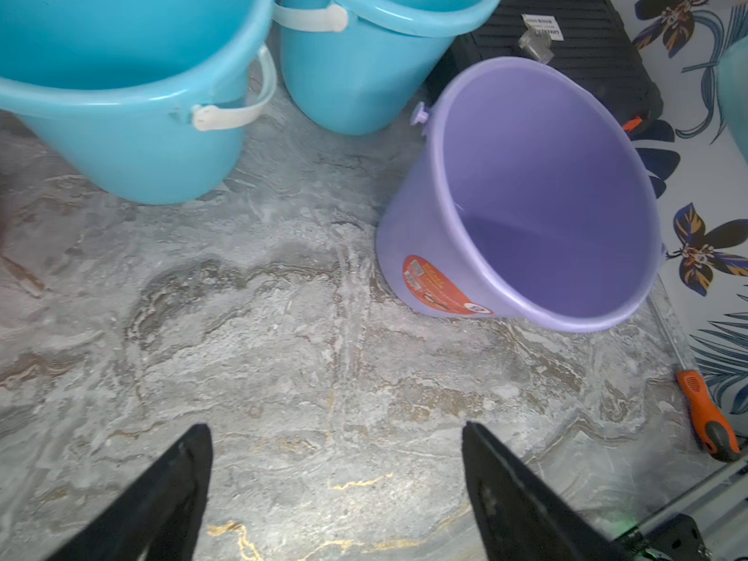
In 3D, how far are the fingertips from the purple bucket @ (543, 195) in centimetres? A rough figure will do.
=> 31 centimeters
